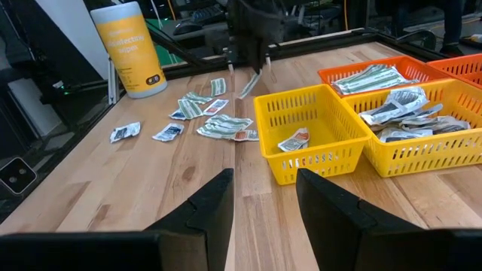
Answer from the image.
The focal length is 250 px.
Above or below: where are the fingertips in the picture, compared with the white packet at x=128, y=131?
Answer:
Below
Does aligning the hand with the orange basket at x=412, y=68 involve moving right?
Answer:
Yes
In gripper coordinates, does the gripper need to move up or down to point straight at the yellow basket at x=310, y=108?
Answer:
Down
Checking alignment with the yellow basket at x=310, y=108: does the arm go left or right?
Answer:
Right
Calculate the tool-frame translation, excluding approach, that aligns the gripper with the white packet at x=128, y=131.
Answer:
Left by 9.3 in, then down by 4.0 in
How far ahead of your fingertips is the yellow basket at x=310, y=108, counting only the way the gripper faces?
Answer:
Approximately 10.9 in
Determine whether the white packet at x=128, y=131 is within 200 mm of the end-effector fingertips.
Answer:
No
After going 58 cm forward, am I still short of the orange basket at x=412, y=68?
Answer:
No
